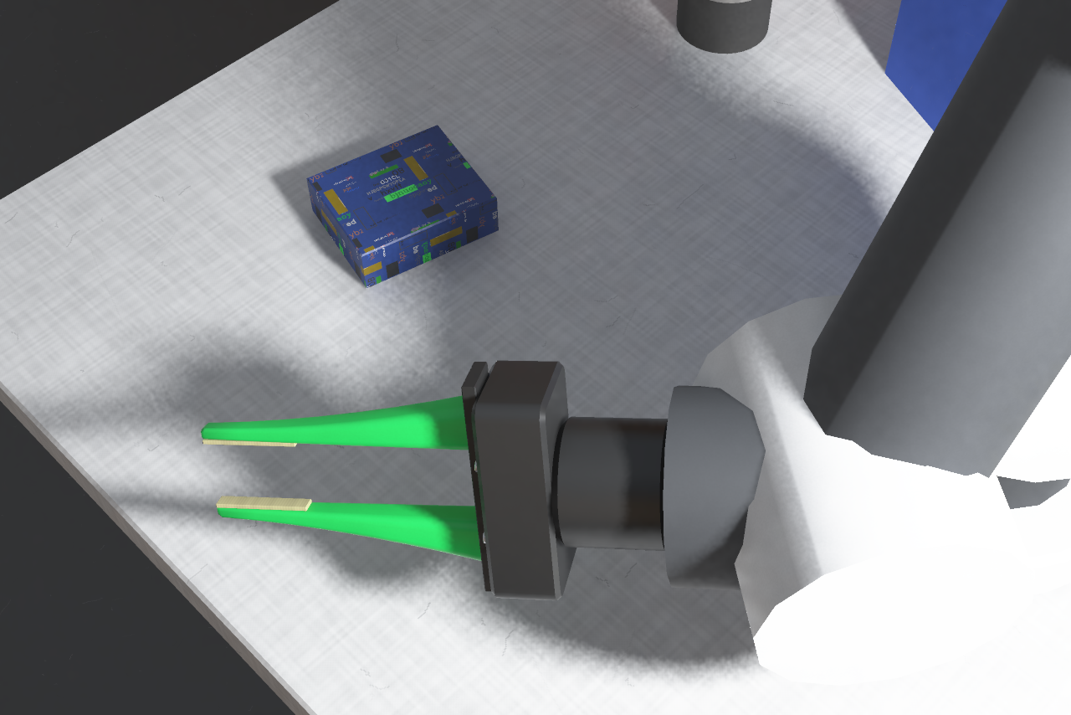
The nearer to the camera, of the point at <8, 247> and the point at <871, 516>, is the point at <871, 516>.
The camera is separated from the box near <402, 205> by 802 mm.
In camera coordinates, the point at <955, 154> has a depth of 484 mm.
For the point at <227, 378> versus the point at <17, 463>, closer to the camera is the point at <227, 378>.
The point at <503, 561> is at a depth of 587 mm.
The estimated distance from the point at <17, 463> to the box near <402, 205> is 987 mm.
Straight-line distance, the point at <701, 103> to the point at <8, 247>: 421 mm.
